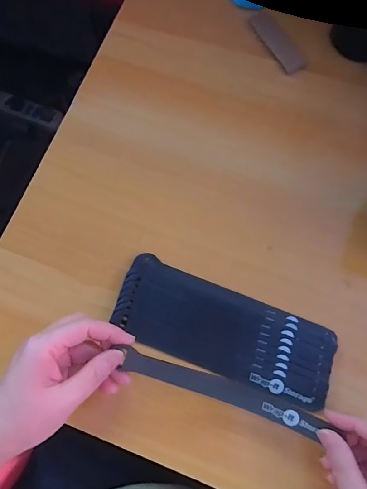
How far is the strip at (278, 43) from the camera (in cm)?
43.3
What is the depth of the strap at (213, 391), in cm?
30.5
